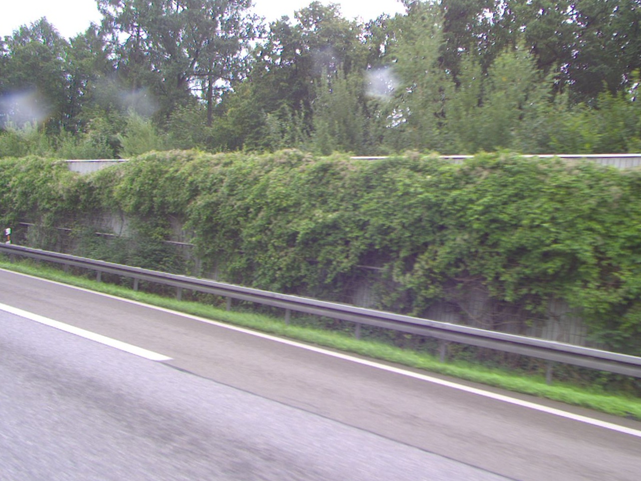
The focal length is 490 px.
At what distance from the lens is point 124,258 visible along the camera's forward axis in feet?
61.3

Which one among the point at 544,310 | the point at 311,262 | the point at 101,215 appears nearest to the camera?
the point at 544,310

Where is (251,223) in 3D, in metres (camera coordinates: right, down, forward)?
(-1.95, -0.47, 14.57)

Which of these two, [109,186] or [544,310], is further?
[109,186]

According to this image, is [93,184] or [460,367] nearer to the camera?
[460,367]

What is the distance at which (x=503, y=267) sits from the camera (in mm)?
9906

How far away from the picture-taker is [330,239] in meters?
12.6

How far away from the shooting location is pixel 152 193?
56.4 ft

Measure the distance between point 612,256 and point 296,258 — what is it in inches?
301

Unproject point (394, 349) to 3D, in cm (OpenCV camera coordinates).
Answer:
(145, 206, 944)

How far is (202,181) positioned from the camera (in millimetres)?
15323

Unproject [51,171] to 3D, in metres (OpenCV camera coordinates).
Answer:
(-11.13, -2.70, 21.99)

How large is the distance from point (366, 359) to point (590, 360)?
3716mm

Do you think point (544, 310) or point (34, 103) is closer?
point (544, 310)

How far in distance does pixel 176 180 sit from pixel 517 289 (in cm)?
1114

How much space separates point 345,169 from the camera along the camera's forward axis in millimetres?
12654

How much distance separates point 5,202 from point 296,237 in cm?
1724

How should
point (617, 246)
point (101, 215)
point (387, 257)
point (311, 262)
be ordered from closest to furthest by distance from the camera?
point (617, 246)
point (387, 257)
point (311, 262)
point (101, 215)

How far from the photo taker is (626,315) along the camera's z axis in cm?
905

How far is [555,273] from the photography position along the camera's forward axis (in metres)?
9.47

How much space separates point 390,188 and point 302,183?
8.21ft

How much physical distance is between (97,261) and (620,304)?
47.4ft

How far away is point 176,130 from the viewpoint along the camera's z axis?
25.8 metres
